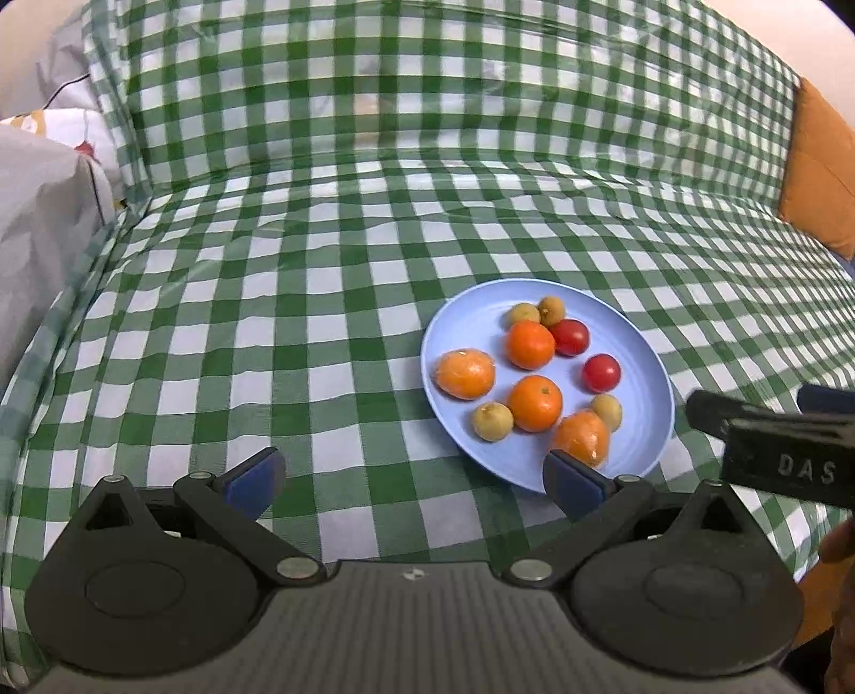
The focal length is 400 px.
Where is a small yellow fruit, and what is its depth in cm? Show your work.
Location: (491, 418)
Endpoints: (474, 430), (510, 412)
Size in the image = sqrt((510 - 474)**2 + (430 - 412)**2) = 40 px
Physical size ~ 2.6 cm
Distance = focal length * physical size / size in the image = 400 * 2.6 / 40 = 26.0 cm
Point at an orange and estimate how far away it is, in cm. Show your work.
Location: (535, 401)
Endpoints: (515, 423), (555, 383)
Size in the image = sqrt((555 - 515)**2 + (423 - 383)**2) = 57 px
Physical size ~ 3.7 cm
Distance = focal length * physical size / size in the image = 400 * 3.7 / 57 = 26.0 cm
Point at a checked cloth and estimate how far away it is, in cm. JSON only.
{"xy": [327, 170], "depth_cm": 48.9}
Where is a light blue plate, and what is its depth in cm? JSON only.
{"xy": [470, 319], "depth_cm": 31.6}
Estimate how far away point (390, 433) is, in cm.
25.6
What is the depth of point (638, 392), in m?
0.285
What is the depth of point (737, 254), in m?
0.482
